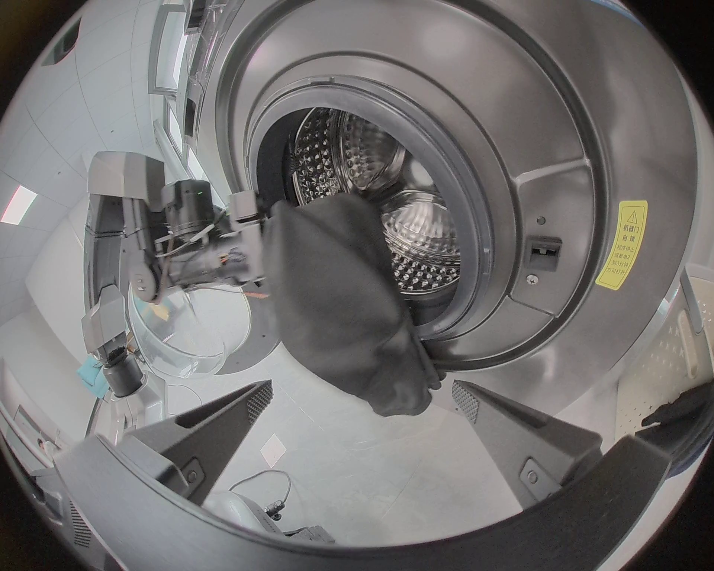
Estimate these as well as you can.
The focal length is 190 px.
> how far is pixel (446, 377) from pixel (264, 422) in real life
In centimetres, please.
64.0 cm
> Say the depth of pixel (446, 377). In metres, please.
0.262 m
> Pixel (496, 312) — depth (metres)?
0.135 m
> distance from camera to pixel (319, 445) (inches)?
17.2 in
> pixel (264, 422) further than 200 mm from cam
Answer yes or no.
Yes
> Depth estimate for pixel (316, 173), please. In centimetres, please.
43.9 cm
